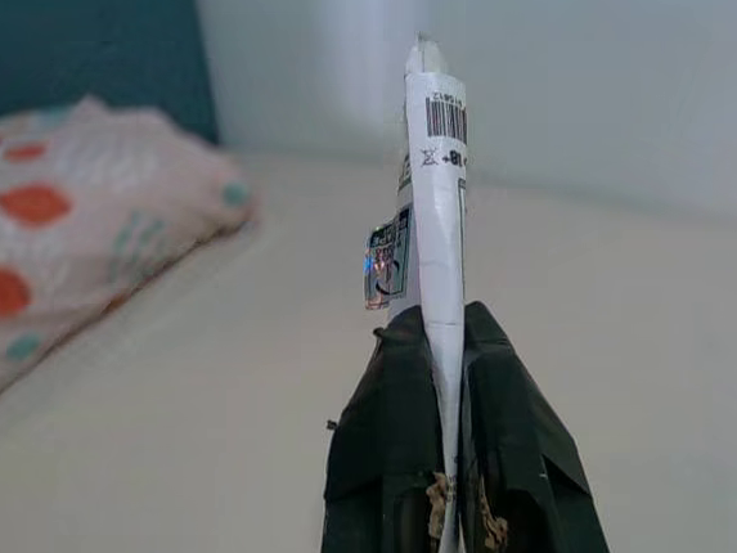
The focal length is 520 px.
In this image, the depth of pixel [84, 187] is roughly 56.1 cm.
The range from the camera to pixel [187, 269] is 63.8 cm.
In camera coordinates, pixel [329, 467] has a depth of 7.1 cm.
In camera coordinates, pixel [191, 309] has a depth of 56.4 cm.
